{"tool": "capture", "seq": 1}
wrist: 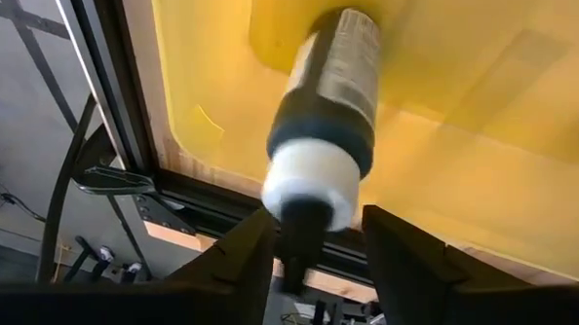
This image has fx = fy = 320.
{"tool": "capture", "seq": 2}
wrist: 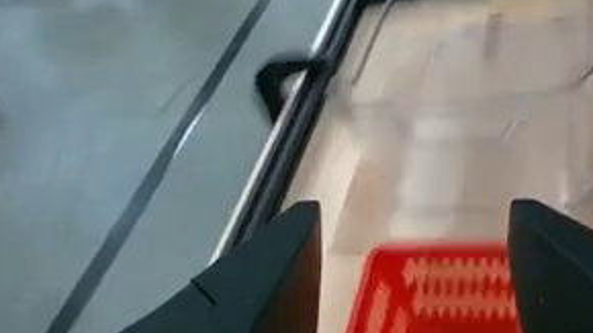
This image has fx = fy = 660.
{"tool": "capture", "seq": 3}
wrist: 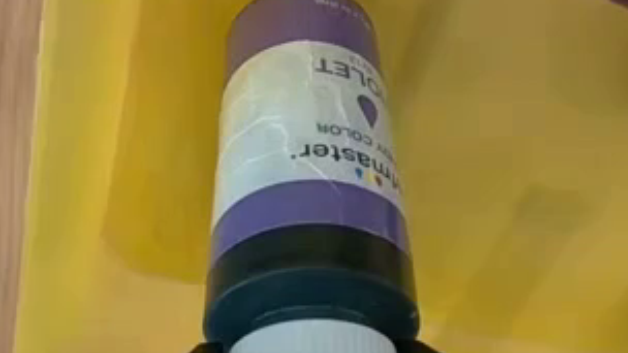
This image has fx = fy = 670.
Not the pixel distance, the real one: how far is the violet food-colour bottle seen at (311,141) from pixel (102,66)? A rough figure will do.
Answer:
That's roughly 0.07 metres.
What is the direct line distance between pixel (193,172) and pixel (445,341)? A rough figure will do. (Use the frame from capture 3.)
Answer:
~0.11 metres
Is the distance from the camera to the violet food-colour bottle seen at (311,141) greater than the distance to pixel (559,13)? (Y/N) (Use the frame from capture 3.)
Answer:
N
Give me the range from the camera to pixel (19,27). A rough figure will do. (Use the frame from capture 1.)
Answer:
Estimated at 1.27 metres.
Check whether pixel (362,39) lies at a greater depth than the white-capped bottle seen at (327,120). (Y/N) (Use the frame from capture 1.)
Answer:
Y
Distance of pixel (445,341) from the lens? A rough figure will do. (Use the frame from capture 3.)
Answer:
It's 0.23 metres away.
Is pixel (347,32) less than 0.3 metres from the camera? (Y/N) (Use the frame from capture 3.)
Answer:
Y
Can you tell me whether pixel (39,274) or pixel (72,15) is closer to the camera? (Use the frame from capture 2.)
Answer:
Pixel (39,274) is in front.
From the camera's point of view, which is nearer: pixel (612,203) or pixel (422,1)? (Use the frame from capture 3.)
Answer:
Pixel (422,1) is nearer.
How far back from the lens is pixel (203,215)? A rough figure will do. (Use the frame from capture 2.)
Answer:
Depth: 1.89 metres.
